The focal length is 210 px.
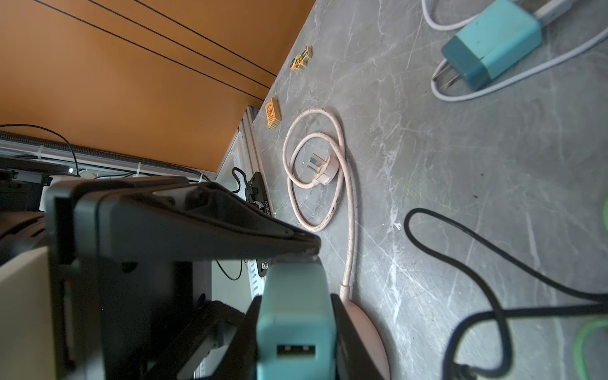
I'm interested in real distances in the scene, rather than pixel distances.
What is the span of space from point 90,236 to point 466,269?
0.755 feet

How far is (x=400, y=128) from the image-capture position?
226 mm

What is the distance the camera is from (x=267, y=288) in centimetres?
8.2

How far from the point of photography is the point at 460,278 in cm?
16.9

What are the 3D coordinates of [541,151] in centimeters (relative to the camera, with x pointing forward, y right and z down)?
(14.5, 16.6, -2.2)

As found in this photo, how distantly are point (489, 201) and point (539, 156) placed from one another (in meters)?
0.039

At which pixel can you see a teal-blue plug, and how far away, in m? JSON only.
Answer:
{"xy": [295, 316], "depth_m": 0.069}

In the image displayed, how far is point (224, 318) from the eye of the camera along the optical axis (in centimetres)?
13.0

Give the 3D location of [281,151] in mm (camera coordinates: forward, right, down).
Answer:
(415, -31, -61)

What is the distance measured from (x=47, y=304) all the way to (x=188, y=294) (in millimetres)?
55

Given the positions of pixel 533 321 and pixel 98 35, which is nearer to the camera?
pixel 533 321

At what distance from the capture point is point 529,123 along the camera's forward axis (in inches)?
5.93

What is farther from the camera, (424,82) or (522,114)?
(424,82)

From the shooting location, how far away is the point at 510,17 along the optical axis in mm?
147

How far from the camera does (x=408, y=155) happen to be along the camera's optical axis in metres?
0.216

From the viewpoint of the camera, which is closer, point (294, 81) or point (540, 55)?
point (540, 55)

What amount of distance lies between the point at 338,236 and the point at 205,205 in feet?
0.643

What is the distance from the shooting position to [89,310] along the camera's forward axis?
78 millimetres
